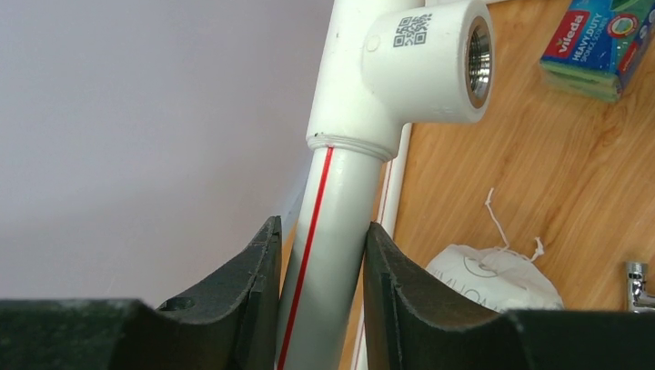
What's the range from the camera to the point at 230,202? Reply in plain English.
The point at 230,202 is at a depth of 60.7 cm.
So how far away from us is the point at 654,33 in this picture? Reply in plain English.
The photo places the point at 654,33 at a depth of 40.4 cm.
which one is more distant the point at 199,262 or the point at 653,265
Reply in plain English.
Between the point at 199,262 and the point at 653,265, the greater distance from the camera belongs to the point at 199,262.
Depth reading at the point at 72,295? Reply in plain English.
The depth of the point at 72,295 is 50.6 cm.
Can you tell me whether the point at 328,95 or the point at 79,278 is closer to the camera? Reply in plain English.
Looking at the point at 328,95 and the point at 79,278, the camera sits closer to the point at 328,95.
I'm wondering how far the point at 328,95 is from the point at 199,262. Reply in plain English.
The straight-line distance between the point at 199,262 and the point at 328,95 is 55.3 cm.
